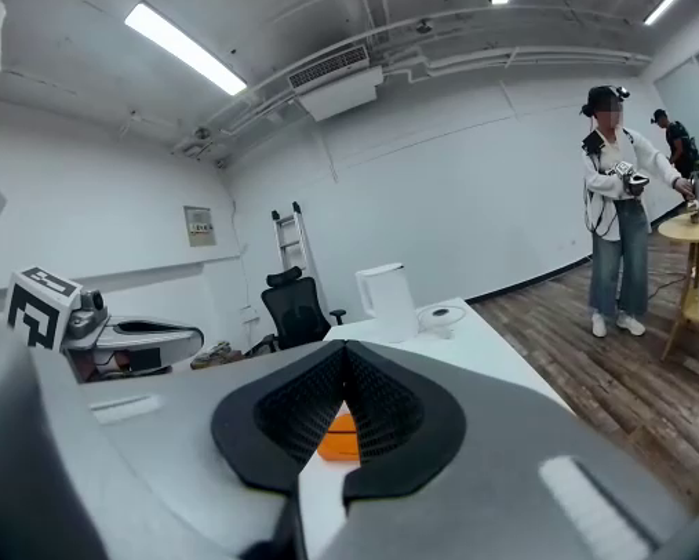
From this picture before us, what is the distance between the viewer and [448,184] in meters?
2.00

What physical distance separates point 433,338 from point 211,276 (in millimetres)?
2690

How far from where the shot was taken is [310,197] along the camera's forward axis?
7.978 ft

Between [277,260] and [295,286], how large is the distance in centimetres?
106.4

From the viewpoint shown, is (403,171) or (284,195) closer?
(403,171)

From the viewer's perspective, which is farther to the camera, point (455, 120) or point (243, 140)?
point (243, 140)

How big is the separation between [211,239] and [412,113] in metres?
2.97

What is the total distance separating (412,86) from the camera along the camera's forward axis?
1787 mm

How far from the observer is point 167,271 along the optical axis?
73.52 inches

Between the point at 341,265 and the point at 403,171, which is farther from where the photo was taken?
the point at 341,265

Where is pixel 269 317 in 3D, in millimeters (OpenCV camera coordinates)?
(-1159, 574, 2974)

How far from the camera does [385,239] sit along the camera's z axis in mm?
2319

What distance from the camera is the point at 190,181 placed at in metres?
2.11

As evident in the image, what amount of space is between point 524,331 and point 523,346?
0.21 metres

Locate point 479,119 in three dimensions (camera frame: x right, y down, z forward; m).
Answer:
(1.512, -1.770, 1.713)

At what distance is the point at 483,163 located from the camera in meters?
1.84

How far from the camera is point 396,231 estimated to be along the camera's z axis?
2268 millimetres

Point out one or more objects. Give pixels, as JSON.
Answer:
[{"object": "box", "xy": [339, 439]}]
